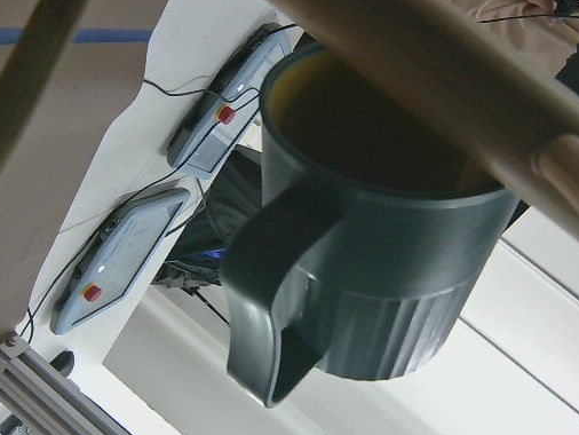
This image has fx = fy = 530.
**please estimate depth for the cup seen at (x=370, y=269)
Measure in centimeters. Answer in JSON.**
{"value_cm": 14.6}

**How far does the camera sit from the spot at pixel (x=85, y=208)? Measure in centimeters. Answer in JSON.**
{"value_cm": 79.6}

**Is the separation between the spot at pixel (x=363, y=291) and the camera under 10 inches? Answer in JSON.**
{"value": true}

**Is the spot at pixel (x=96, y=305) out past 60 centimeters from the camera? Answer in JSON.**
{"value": true}

